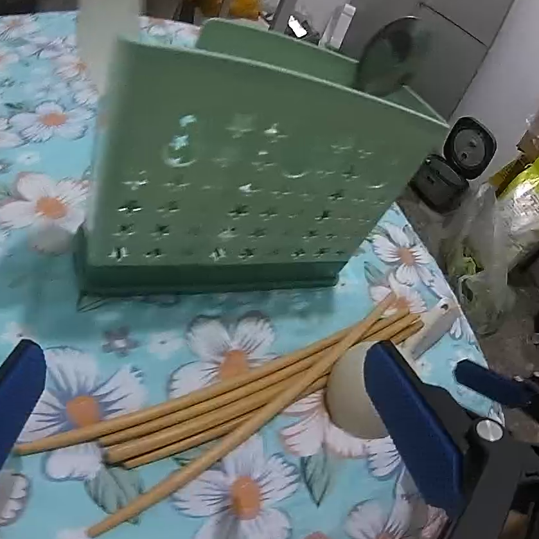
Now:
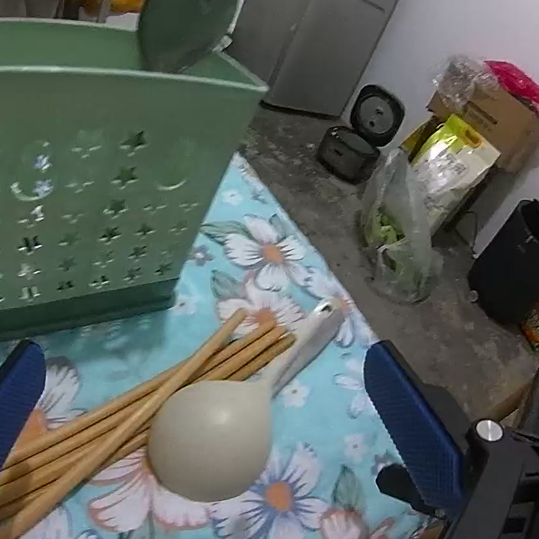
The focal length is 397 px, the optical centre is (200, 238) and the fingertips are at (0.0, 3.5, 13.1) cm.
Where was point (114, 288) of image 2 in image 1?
[306, 260]
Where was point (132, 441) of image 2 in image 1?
[316, 382]
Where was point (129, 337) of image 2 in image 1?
[308, 303]
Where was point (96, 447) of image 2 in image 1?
[292, 384]
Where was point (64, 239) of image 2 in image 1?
[294, 213]
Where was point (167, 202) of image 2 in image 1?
[367, 197]
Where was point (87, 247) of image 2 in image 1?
[305, 222]
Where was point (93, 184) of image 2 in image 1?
[332, 174]
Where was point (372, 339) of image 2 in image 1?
[473, 338]
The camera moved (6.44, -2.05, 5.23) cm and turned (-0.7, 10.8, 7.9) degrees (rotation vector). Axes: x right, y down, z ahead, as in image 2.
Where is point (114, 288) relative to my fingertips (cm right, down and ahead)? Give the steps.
In image 1: (306, 260)
Lens distortion: small
With the camera's turn undone = (306, 260) rotated by (0.7, -10.8, -7.9) degrees = (231, 245)
Shift in x = 231 - 114 = 117 px
Pixels from centre = 231 - 200 = 31 px
Depth = (focal length * move right - pixels from centre * move ahead) / shift = (397 * 6.44 - 31 * 5.23) / 117 = (2556.68 - 162.13) / 117 = 2394.55 / 117 = 20.5 cm
Right of the camera ≈ -4.6 cm
Down from the camera ≈ 2.6 cm
From the fingertips = (right, down, depth) - fingertips = (-4.6, 2.6, 20.5) - (0.0, 3.5, 13.1) = (-4.6, -0.9, 7.4) cm
Between the fingers? no
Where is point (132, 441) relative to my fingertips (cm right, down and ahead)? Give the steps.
In image 1: (316, 382)
Lens distortion: too large to triangulate
Depth ≈ 15.9 cm
Right of the camera ≈ -3.0 cm
Down from the camera ≈ 9.1 cm
From the fingertips = (right, down, depth) - fingertips = (-3.0, 9.1, 15.9) - (0.0, 3.5, 13.1) = (-3.0, 5.6, 2.8) cm
Between the fingers? no
